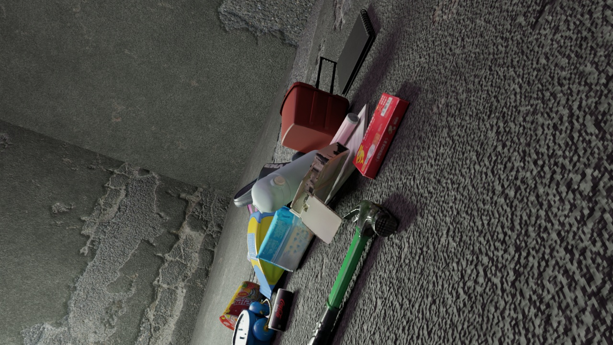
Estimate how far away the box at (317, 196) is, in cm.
79.0
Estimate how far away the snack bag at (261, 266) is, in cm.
109.1
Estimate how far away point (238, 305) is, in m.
1.108
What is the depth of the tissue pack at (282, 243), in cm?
93.8
